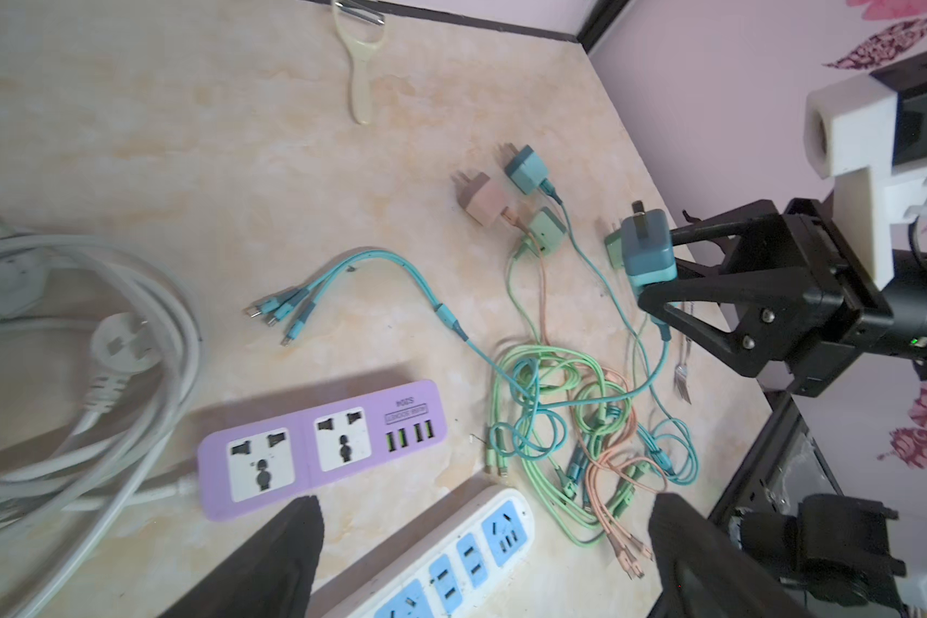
In the image, to move the purple power strip at (265,460) to the white power strip at (399,615), is the direction down or up?
=> Down.
Which horizontal direction must the purple power strip at (265,460) itself travel to be centred in the picture?
=> Right.
Would you say the claw sits to the left of the white power strip at (399,615)?
=> No.
Advancing 18 centimetres: do the gripper fingertips pass the purple power strip at (265,460)?
=> Yes.
